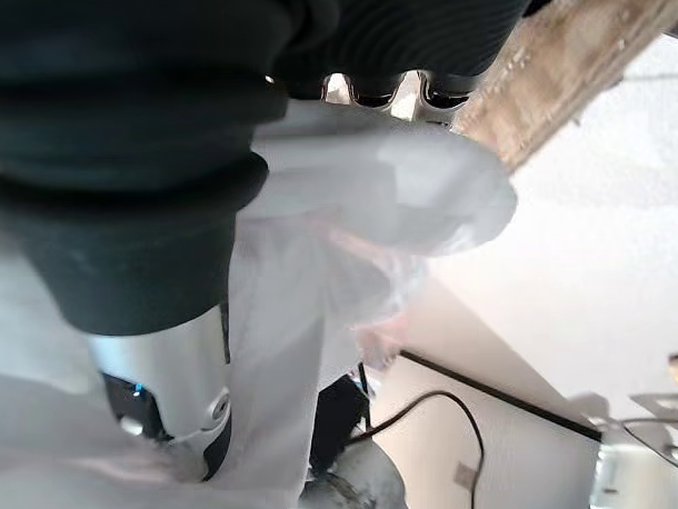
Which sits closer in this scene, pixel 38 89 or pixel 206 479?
pixel 38 89

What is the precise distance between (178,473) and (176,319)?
0.05 metres

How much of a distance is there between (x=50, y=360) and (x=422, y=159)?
0.388 feet

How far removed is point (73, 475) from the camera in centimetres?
7.1

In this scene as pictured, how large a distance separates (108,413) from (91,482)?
0.048 feet

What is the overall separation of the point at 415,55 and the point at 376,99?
5.2 centimetres

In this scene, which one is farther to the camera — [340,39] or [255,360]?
[255,360]

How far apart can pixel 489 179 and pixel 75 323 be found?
12.7 cm

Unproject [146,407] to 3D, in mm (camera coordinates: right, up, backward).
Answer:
(-39, -31, -68)

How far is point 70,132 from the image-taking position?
4.1cm

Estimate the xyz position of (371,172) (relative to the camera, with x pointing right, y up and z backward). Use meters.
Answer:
(0.011, 0.027, -0.118)

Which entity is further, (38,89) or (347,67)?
(347,67)

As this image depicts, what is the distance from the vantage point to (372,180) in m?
0.12

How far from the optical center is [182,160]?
0.159ft

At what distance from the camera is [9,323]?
0.08m

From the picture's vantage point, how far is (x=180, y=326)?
6.2cm

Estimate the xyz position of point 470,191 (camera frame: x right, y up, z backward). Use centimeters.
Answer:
(4.6, 2.2, -12.8)

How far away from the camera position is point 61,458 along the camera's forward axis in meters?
0.07

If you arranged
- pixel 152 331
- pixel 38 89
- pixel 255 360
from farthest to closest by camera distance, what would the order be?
pixel 255 360
pixel 152 331
pixel 38 89

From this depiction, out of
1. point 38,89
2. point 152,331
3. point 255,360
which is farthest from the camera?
point 255,360

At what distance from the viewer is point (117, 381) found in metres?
0.06

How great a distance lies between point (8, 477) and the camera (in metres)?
0.07

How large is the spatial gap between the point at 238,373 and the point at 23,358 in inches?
2.21
